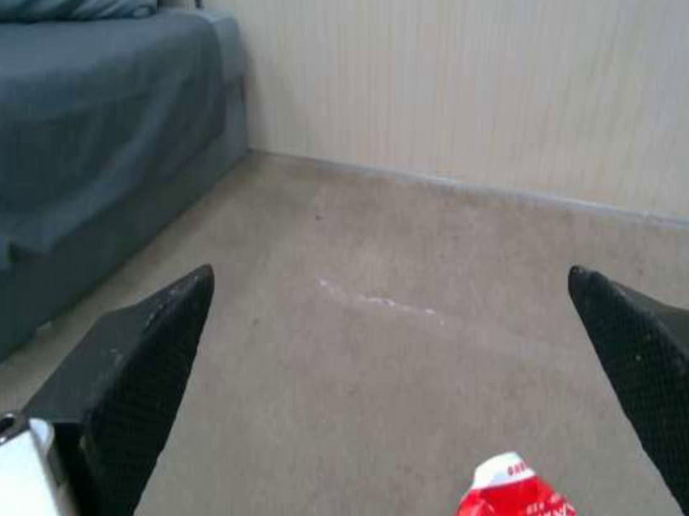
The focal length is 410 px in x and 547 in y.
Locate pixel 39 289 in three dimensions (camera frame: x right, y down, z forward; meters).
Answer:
(-0.506, 0.039, 0.684)

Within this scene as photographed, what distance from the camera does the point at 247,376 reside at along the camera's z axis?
2.027 feet

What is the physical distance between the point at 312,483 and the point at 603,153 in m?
0.857

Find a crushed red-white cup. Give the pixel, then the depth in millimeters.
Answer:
[515,502], 425 millimeters

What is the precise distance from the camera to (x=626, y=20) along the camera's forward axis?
2.645 feet

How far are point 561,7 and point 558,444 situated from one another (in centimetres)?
67.8

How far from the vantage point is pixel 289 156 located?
1.179 m

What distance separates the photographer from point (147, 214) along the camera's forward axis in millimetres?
871

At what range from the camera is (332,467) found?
19.74 inches

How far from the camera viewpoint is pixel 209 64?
0.930 metres

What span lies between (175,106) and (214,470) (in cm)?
57.5

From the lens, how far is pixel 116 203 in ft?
2.393

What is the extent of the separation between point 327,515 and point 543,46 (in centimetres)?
83.3

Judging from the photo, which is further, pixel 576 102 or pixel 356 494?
pixel 576 102

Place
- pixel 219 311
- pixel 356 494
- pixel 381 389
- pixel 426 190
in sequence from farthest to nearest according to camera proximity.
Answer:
pixel 426 190 → pixel 219 311 → pixel 381 389 → pixel 356 494

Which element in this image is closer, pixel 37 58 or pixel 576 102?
pixel 37 58

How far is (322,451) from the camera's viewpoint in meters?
0.518

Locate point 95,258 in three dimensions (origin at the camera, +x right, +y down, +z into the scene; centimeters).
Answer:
(-46.6, 0.1, 77.1)
